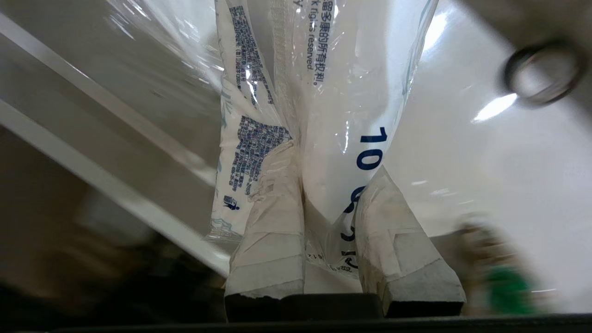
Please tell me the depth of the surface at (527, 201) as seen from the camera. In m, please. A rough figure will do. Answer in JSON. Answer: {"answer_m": 0.36}
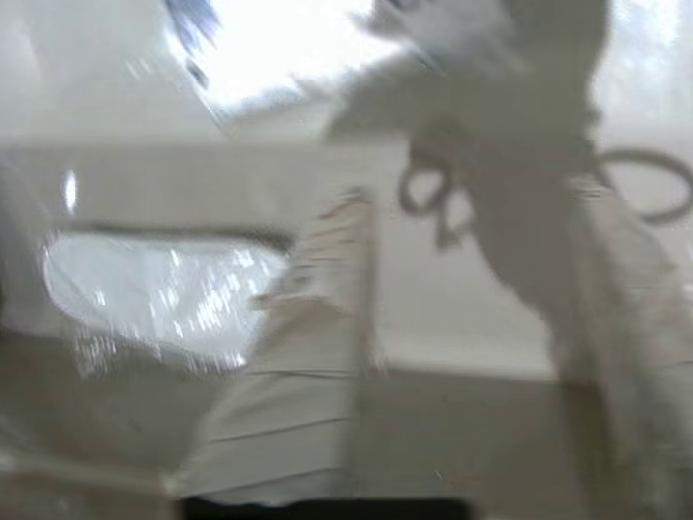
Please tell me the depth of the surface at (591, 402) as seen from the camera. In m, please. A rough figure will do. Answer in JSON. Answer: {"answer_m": 0.45}
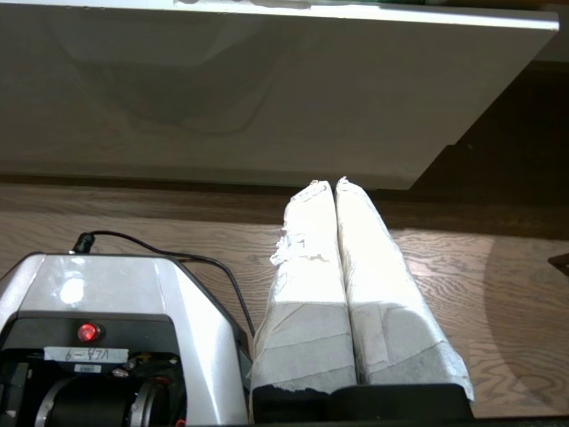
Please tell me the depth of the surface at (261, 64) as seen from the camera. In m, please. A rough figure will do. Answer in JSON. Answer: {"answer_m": 0.43}
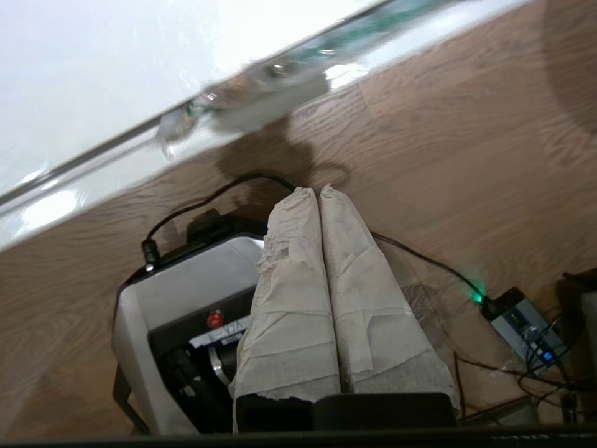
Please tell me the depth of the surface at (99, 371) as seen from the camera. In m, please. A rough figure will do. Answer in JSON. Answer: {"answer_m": 1.07}
